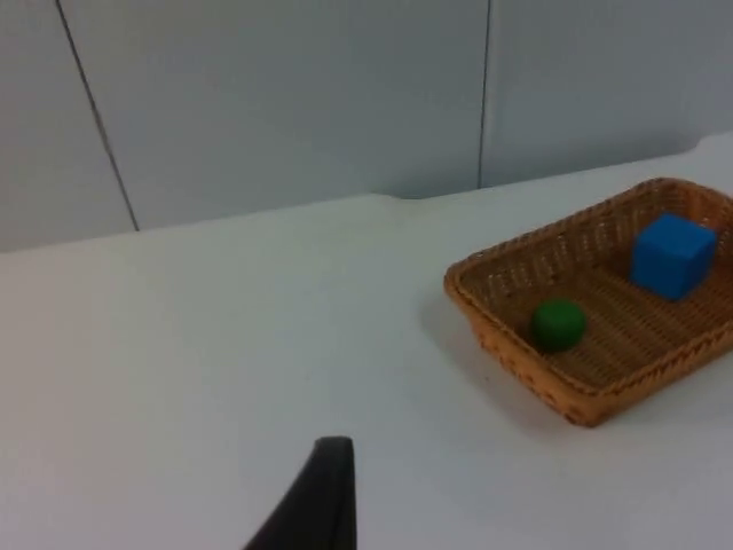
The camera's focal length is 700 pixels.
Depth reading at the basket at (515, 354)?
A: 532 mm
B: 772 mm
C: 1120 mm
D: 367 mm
A
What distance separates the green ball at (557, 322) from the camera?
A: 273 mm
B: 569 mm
B
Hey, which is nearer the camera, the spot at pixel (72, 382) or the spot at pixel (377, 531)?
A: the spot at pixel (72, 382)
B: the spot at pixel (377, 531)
B
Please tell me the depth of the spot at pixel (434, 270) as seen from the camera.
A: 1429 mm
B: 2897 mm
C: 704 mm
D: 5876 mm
C
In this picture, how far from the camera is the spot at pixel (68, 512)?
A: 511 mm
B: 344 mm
A
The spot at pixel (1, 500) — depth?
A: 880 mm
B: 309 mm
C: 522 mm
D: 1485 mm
C
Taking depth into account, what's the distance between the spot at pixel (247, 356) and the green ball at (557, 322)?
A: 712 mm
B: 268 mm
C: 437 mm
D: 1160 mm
B
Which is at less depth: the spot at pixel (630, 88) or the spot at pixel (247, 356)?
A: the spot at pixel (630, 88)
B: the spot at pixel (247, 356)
B
